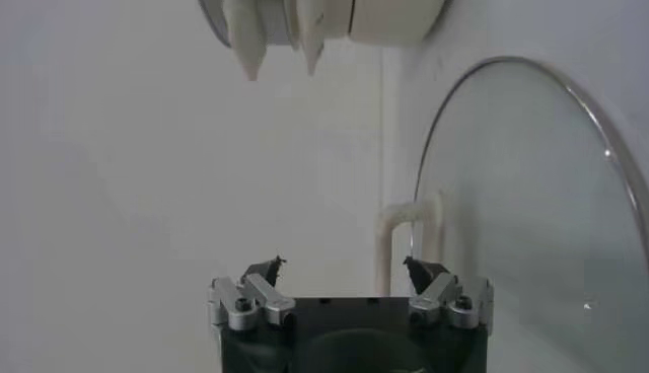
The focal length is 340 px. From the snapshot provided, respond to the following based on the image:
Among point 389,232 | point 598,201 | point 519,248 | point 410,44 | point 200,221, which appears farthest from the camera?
point 200,221

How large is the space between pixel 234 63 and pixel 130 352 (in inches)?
22.03

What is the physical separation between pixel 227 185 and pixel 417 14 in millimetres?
434

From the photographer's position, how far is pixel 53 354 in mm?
569

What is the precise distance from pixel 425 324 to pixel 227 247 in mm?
516

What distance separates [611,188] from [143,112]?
2.242 feet

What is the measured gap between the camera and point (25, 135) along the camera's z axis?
1.958 feet

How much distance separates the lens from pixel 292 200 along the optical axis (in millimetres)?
631

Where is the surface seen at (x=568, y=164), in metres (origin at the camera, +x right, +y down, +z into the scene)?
(0.113, -0.013, 0.153)

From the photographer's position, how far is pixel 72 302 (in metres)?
0.578

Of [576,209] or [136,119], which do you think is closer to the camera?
[576,209]

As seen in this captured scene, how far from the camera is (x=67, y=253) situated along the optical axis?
584 mm

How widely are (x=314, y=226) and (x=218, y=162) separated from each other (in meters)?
0.216

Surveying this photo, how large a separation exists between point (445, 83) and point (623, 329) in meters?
0.257

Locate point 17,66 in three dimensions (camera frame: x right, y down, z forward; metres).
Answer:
(-0.562, -0.230, 0.608)

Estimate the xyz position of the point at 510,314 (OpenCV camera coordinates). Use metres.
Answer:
(0.110, 0.072, 0.196)

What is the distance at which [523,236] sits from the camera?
18.6cm

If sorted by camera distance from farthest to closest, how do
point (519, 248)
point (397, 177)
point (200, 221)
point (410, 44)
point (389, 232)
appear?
point (200, 221) → point (397, 177) → point (410, 44) → point (389, 232) → point (519, 248)

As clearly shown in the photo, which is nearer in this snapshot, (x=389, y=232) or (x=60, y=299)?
(x=389, y=232)

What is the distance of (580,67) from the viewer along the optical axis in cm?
15.3

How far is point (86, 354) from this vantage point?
0.575 metres

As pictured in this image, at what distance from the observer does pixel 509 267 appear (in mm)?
199

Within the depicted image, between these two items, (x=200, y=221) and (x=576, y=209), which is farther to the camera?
(x=200, y=221)
